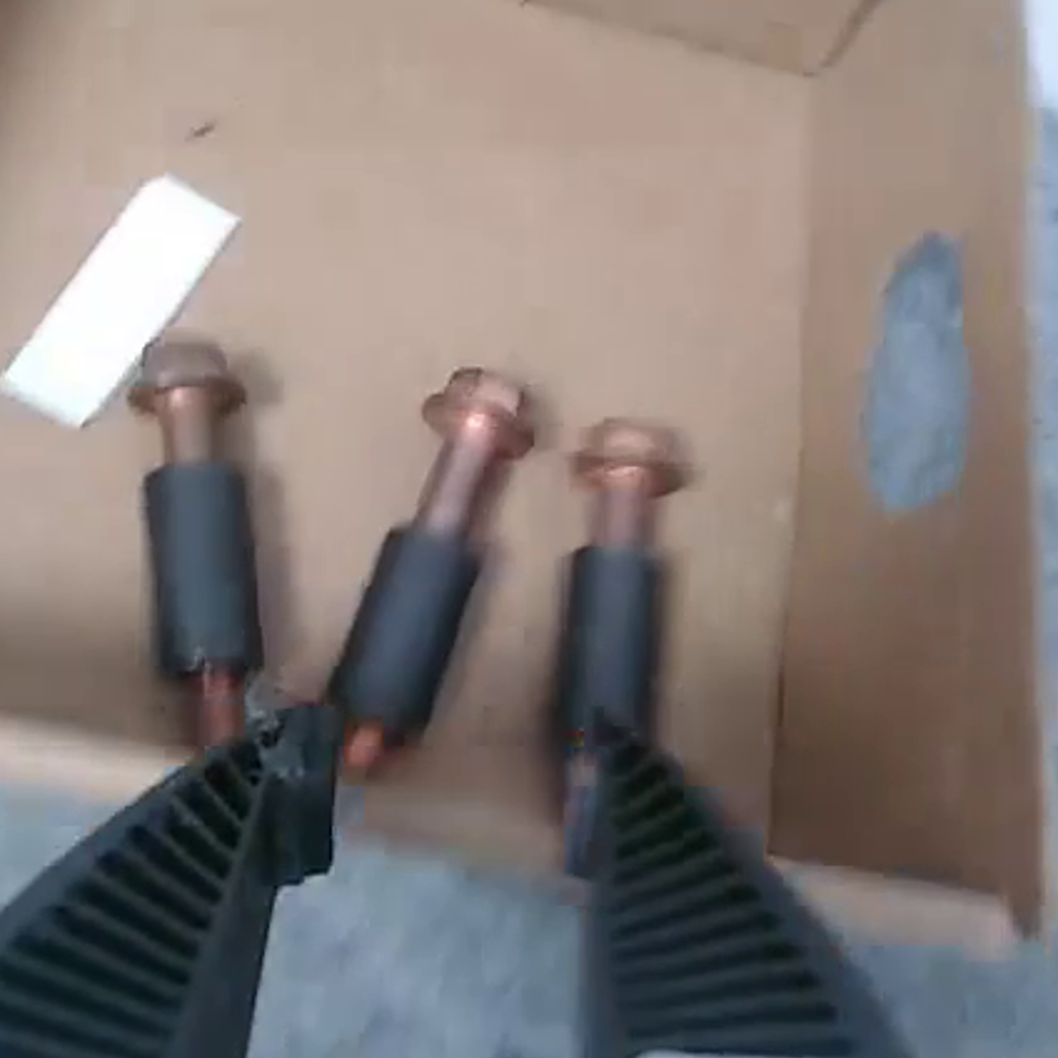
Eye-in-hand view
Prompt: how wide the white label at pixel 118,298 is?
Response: 2.0 cm.

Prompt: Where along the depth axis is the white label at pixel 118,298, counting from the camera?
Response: 21.2 cm.

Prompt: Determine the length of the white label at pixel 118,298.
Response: 5.3 cm.

